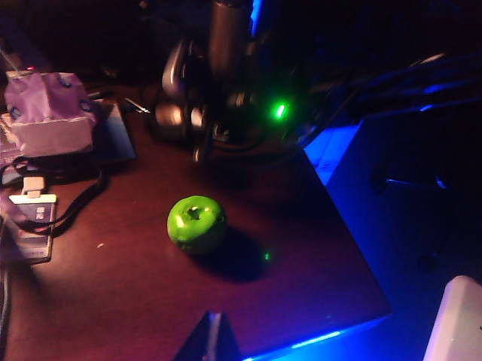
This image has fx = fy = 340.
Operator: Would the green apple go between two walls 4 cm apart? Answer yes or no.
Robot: no
